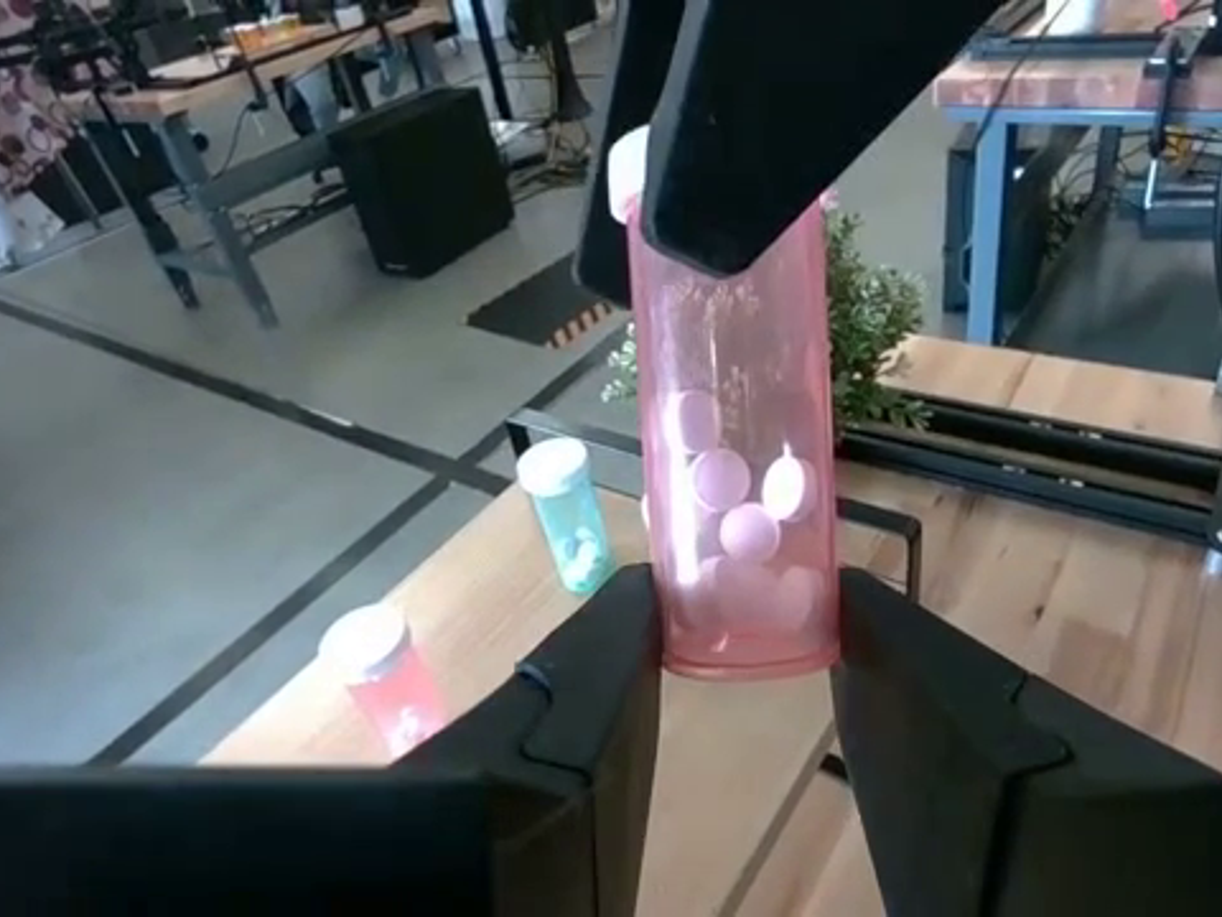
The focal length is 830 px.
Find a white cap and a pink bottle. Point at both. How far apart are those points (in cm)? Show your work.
White cap: pixel (556, 459), depth ~ 31.2 cm
Pink bottle: pixel (731, 332), depth ~ 9.6 cm
Offset across the image ~ 5.5 cm
Depth offset = 31.2 - 9.6 = 21.6 cm
Distance = sqrt(offset across the image**2 + depth offset**2) = sqrt(5.5**2 + 21.6**2) = 22.3 cm
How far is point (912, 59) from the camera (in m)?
0.08
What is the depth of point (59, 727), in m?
1.64
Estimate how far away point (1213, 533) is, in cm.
46.6
